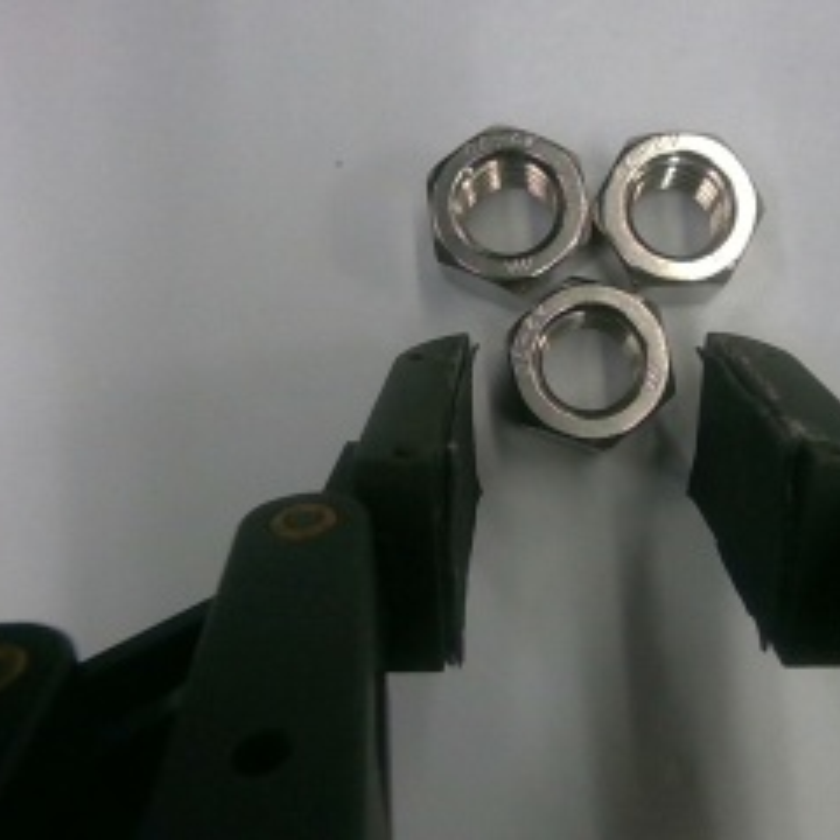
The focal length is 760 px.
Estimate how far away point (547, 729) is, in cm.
10.5
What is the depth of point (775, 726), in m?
0.10
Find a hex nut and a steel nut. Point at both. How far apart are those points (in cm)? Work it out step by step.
Hex nut: pixel (582, 306), depth: about 10.0 cm
Steel nut: pixel (505, 159), depth: about 10.0 cm
Difference in the image plane: about 2.2 cm
Depth difference = 10.0 - 10.0 = 0.0 cm
Distance = sqrt(difference in the image plane^2 + depth difference^2) = sqrt(2.2^2 + 0.0^2) = 2.2 cm
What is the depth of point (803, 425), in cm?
7.3
